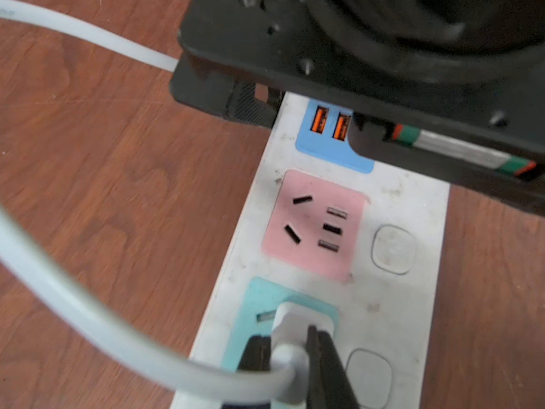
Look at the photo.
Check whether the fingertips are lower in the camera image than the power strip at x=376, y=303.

yes

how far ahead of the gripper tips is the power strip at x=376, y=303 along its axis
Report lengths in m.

around 0.031 m

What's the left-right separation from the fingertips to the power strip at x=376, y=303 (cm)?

2.9 cm right

